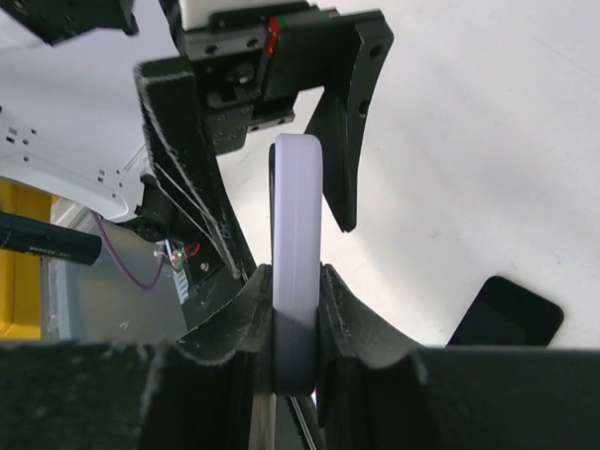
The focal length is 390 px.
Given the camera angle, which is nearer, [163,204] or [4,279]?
[163,204]

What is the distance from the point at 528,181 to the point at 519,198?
0.019m

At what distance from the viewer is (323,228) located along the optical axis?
512 millimetres

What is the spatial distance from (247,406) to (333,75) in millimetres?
192

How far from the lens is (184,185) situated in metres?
0.219

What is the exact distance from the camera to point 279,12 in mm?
184

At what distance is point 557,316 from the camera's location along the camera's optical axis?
1.099 ft

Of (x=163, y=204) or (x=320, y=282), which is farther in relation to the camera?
(x=163, y=204)

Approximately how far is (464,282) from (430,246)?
53 millimetres

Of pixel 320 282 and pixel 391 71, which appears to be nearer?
pixel 320 282

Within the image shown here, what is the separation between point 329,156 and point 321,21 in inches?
3.04

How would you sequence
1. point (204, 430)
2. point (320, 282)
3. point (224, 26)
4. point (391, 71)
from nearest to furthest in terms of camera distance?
point (204, 430)
point (320, 282)
point (224, 26)
point (391, 71)

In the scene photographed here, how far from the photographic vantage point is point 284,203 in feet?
0.321

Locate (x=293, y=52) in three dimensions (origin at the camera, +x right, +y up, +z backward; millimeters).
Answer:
(-3, 86, -192)

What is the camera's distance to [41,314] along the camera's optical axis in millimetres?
916

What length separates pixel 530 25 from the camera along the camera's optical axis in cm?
42.7

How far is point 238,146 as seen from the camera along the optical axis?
0.841ft

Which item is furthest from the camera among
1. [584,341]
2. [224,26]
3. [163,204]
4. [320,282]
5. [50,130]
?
[50,130]

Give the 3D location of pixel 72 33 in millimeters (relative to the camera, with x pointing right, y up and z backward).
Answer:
(-137, 116, -231)

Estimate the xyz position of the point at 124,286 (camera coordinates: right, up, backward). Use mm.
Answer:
(-341, -120, -747)

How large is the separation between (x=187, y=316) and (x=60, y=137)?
0.472m

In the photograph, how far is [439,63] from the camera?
481 millimetres

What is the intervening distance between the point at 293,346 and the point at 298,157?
0.048 meters
